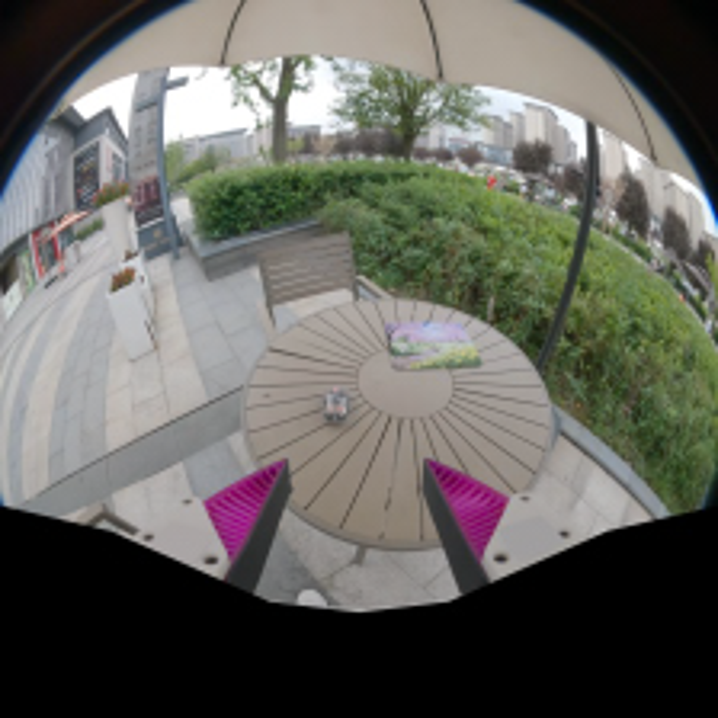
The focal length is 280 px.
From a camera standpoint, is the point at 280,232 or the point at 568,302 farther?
the point at 280,232

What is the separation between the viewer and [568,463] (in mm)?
1279

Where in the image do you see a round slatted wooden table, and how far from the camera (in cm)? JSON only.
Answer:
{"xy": [386, 434], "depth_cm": 59.8}

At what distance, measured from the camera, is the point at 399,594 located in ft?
2.821

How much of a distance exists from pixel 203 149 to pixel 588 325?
6462mm

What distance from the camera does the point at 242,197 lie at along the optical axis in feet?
9.510

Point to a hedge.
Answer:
(482, 232)

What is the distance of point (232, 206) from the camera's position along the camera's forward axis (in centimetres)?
292.7

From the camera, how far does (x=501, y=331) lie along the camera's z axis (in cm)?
194.5

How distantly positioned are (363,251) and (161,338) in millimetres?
2230

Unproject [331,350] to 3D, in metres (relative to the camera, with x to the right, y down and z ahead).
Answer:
(-0.080, -0.021, 0.812)

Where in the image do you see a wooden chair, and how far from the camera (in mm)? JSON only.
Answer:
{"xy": [309, 270], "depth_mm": 1371}

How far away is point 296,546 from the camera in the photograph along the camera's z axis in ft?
3.395

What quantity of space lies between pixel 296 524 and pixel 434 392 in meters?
0.941

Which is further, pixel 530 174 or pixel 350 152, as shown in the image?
pixel 350 152

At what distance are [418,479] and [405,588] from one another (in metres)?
0.845

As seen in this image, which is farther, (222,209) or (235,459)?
(222,209)

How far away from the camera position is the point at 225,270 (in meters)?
3.090

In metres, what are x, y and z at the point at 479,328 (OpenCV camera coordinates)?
(0.416, -0.102, 0.910)

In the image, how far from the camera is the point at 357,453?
0.561 metres
